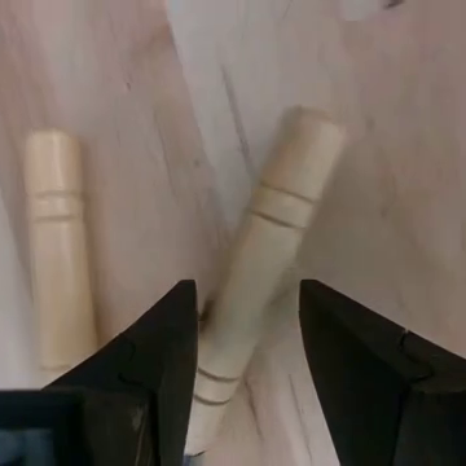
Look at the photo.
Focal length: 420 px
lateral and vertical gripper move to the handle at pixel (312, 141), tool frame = 0.014 m to the right and 0.039 m up
